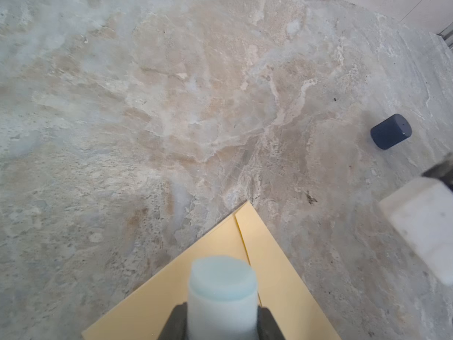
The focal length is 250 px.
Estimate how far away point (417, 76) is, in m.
0.373
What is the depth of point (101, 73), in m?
0.159
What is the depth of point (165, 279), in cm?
12.7
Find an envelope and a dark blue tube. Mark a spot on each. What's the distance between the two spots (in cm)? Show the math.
Envelope: pixel (121, 337), depth: about 11.1 cm
Dark blue tube: pixel (391, 131), depth: about 24.2 cm
Difference in the image plane: about 24.1 cm
Depth difference = 24.2 - 11.1 = 13.1 cm
Straight-line distance = sqrt(difference in the image plane^2 + depth difference^2) = sqrt(24.1^2 + 13.1^2) = 27.4 cm
